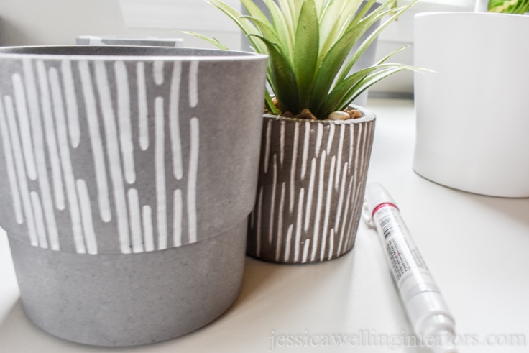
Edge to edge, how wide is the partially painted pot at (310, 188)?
My estimate is 66 mm.
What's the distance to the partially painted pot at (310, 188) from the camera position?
The partially painted pot at (310, 188) sits about 358 mm away.
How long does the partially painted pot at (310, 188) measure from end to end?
105 mm or so.
